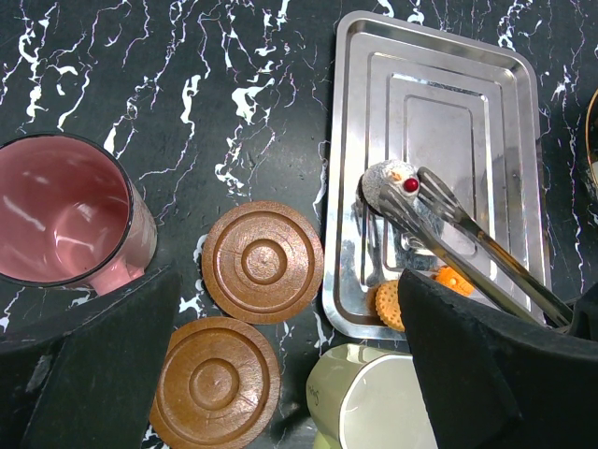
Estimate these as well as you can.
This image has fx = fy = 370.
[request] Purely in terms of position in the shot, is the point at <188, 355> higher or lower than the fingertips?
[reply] Lower.
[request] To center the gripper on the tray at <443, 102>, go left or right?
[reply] right
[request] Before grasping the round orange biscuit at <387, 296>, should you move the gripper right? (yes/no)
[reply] Yes.
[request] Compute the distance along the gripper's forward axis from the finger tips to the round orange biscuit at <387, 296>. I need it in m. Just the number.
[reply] 0.09
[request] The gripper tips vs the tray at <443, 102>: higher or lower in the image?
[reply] Lower.
